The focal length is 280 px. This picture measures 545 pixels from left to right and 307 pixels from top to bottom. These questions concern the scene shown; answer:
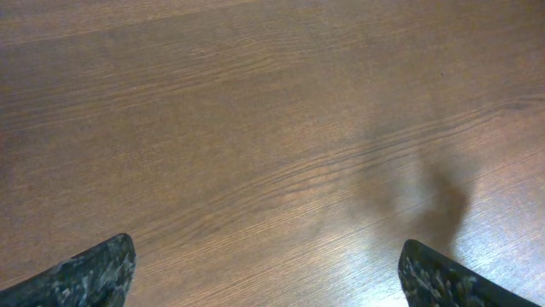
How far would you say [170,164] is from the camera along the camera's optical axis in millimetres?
322

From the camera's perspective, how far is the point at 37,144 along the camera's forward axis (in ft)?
0.977

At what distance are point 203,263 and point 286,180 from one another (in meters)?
0.135

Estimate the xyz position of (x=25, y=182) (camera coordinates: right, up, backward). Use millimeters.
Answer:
(-262, -29, -288)

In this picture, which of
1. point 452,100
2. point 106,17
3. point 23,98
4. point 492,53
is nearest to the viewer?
point 23,98

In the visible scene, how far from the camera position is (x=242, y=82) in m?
0.360

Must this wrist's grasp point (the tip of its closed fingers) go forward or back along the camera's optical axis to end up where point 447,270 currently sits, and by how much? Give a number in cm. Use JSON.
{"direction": "back", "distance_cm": 2.2}

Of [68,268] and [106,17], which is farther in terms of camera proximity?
[106,17]

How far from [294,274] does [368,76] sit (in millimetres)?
288

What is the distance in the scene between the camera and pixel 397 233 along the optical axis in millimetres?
361

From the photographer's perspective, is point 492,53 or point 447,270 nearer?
point 447,270

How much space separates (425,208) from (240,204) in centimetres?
25.2

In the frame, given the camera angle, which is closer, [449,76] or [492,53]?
[449,76]

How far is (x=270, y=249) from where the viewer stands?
1.065 ft

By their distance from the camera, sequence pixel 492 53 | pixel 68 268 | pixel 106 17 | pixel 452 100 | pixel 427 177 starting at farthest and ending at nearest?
pixel 492 53 > pixel 452 100 > pixel 427 177 > pixel 106 17 > pixel 68 268

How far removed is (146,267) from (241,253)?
103mm

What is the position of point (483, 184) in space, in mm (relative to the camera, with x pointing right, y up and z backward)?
(310, -44, -403)

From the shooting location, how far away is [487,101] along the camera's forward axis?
0.436 m

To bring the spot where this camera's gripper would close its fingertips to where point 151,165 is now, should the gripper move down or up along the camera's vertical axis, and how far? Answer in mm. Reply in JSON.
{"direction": "up", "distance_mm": 22}

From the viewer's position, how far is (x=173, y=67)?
0.346 metres

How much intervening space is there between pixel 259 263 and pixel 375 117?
0.816 ft

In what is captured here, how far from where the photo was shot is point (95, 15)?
33.9 cm

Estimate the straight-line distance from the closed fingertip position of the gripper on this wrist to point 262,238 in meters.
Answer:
0.239

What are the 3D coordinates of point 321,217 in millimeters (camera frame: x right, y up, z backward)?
(60, -79, -344)

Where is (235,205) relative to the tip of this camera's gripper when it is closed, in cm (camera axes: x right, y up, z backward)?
(-4.4, -2.7, -23.1)

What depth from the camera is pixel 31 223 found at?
282 mm

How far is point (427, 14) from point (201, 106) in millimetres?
397
